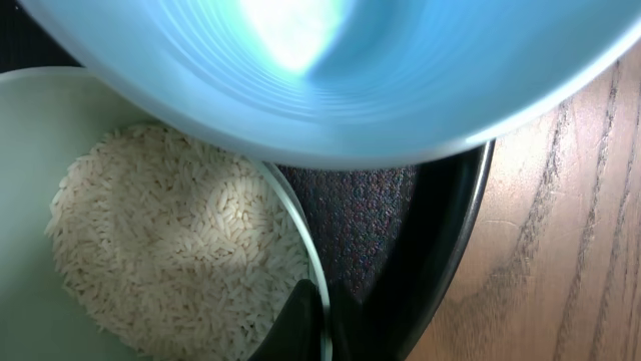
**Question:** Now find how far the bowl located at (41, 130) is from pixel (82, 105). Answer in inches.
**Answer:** roughly 0.6 in

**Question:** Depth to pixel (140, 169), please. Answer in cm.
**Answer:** Maybe 11.4 cm.

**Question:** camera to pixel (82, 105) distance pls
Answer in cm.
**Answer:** 9.3 cm.

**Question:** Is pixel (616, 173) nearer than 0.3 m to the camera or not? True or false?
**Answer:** True.

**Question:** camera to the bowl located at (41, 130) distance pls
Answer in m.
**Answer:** Estimated at 0.094 m.

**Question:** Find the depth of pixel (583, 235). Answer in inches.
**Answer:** Somewhere near 4.7 in.

